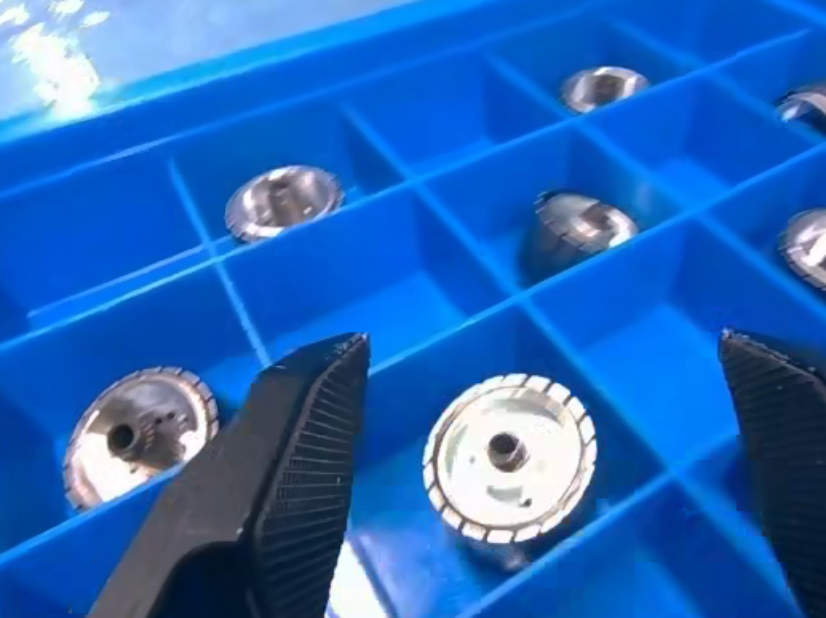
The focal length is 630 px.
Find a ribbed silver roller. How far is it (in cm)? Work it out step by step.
Location: (510, 452)
Edges: (450, 528), (579, 399)
Size in the image = √((579 - 450)² + (528 - 399)²) = 182 px
True size ≈ 4.1 cm
Distance = focal length × true size / size in the image = 630 × 4.1 / 182 = 14.2 cm
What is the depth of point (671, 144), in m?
0.224
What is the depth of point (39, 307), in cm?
18.5
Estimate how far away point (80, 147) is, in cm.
16.8
